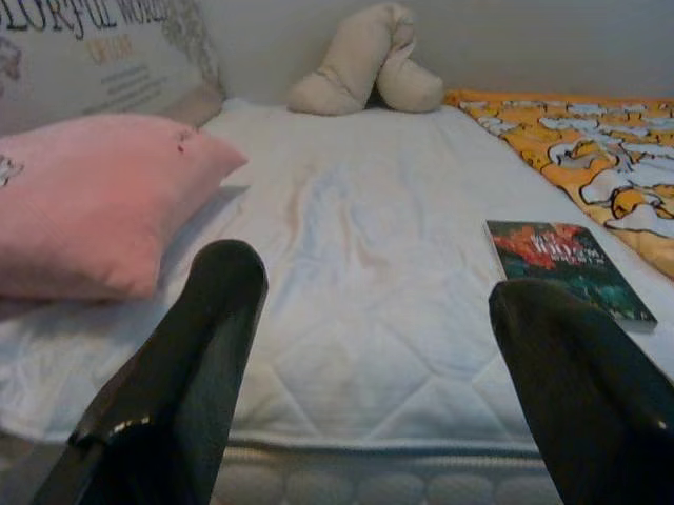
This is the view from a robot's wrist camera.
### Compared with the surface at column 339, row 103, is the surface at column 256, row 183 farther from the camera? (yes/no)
No.

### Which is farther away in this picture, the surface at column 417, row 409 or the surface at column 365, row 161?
The surface at column 365, row 161 is farther.

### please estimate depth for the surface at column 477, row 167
Estimated at 853 mm.

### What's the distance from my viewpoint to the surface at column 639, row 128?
Around 1109 mm.

